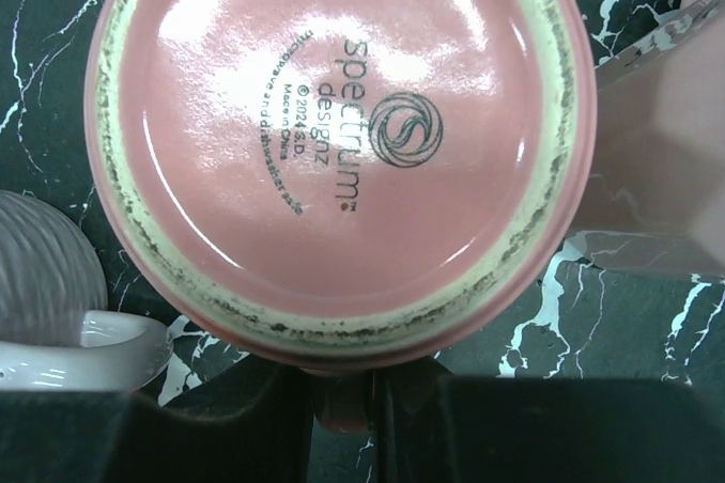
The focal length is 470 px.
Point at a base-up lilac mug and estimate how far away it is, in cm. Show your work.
Position in the image: (340, 143)
Opposite edges: (97, 185), (583, 185)
Size in pixels = 583 - 97 = 486 px
Physical size ≈ 8.0 cm
Depth = focal length × physical size / size in pixels = 470 × 8.0 / 486 = 7.7 cm
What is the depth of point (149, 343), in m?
0.156
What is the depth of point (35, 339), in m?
0.146
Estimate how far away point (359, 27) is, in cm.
7.3
